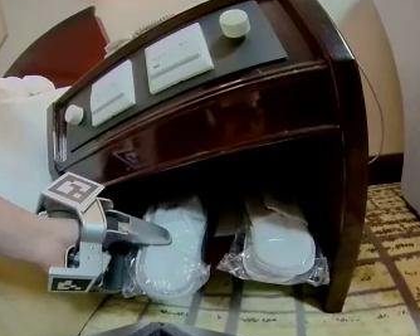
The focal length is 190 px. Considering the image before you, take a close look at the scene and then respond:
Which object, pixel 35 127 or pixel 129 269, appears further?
pixel 35 127

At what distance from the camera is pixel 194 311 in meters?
0.32

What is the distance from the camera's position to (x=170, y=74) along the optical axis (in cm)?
24.8

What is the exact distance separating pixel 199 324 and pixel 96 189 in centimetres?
31.4

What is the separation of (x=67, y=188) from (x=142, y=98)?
16.2 centimetres

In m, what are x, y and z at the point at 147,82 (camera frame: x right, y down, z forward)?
(-0.082, -0.126, 0.266)

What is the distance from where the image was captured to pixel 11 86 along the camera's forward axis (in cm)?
33.5

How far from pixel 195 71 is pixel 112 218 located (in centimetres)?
21.6

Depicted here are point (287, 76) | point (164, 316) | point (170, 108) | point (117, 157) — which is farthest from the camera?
point (164, 316)

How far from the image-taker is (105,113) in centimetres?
27.6

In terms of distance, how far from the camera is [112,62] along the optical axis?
0.979ft

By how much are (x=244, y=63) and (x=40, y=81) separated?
74.9cm

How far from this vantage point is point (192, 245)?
26.6 centimetres

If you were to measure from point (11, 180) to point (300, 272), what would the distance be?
503mm

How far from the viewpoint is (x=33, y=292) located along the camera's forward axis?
20.3 centimetres

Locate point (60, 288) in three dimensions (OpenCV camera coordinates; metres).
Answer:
(-0.165, 0.129, 0.140)

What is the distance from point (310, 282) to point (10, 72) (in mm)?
1649

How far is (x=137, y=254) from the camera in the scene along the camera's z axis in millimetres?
233

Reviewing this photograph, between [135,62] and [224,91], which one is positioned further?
[135,62]

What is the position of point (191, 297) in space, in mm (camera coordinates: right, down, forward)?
(-28, 283, 358)

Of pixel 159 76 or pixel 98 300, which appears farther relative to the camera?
pixel 98 300

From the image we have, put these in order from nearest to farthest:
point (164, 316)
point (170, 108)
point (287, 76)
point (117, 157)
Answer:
1. point (287, 76)
2. point (170, 108)
3. point (117, 157)
4. point (164, 316)

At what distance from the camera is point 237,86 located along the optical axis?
0.737ft
